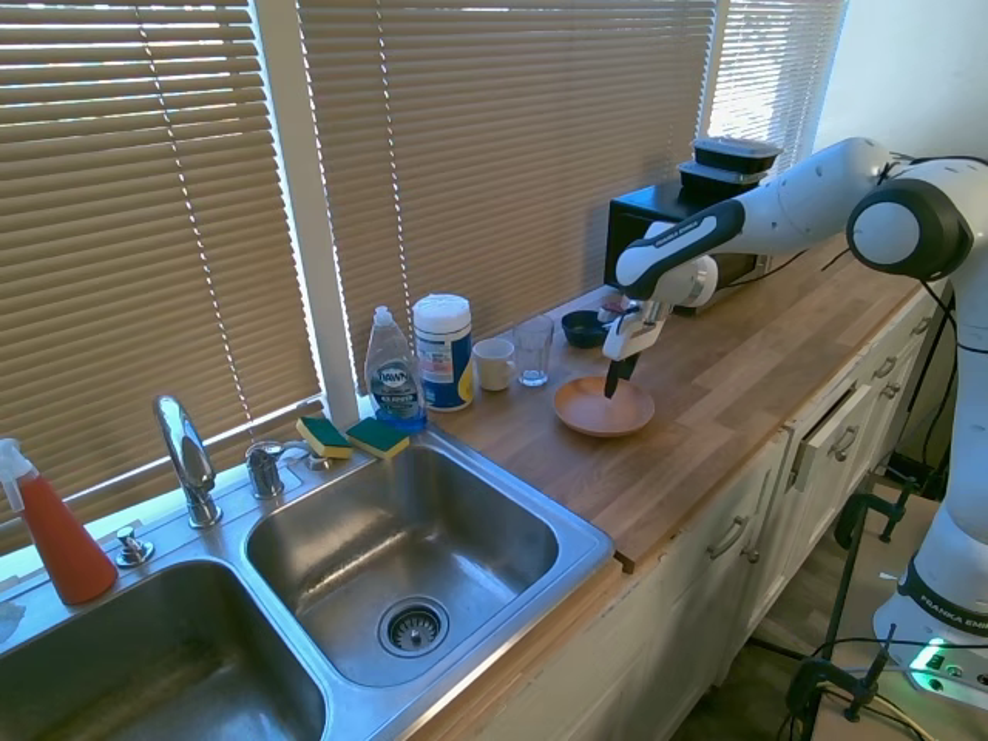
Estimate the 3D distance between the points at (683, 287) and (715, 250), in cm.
12.7
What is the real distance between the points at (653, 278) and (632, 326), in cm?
15.0
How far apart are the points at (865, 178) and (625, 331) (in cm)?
45.1
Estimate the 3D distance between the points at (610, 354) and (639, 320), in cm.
8.6
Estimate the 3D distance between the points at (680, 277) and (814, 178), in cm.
26.7
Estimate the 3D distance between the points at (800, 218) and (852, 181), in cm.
7.6
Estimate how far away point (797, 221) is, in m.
0.809
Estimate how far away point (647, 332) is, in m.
1.203
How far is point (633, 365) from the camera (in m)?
1.241
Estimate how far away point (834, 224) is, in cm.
79.1
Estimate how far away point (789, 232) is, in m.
0.826
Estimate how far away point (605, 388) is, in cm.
121.2
